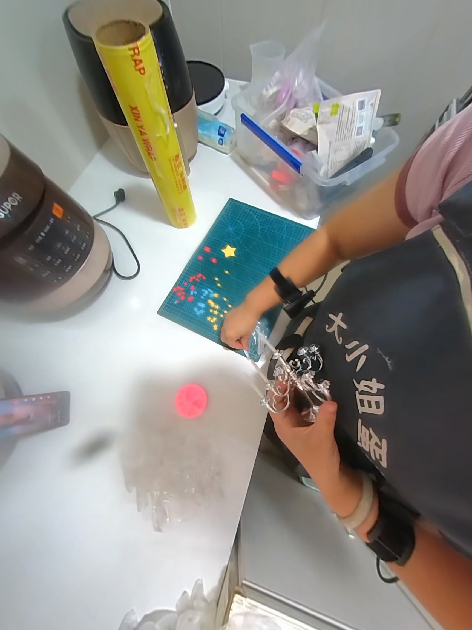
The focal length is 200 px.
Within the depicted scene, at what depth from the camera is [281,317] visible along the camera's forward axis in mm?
553

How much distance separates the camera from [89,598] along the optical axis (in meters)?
0.380

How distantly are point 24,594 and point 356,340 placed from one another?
27.75 inches

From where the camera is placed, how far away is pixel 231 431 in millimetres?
468

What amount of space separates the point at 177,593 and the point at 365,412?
52.1 centimetres

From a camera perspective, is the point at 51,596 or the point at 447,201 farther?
the point at 51,596

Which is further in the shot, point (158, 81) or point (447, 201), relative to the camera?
point (158, 81)

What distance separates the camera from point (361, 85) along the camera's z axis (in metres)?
0.811

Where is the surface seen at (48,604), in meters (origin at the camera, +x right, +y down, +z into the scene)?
(-0.334, 0.515, 0.365)

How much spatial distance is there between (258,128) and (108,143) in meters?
0.535

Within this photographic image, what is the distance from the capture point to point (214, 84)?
0.925m

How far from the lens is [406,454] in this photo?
0.177 meters

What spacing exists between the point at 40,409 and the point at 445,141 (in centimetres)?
73.5

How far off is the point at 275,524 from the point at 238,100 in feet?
3.938

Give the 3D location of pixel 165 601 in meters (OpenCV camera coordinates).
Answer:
(-0.132, 0.536, 0.384)

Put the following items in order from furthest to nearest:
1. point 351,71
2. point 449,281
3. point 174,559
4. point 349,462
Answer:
point 351,71, point 174,559, point 349,462, point 449,281

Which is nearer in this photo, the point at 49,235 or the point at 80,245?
the point at 49,235

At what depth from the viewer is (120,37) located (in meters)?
0.343

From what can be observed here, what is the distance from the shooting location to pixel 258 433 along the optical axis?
0.475m

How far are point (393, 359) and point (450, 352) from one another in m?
0.042

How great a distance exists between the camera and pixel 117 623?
37.6cm

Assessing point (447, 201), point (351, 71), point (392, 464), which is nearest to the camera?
point (447, 201)

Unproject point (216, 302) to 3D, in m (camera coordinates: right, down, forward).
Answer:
(-0.055, -0.035, 0.563)
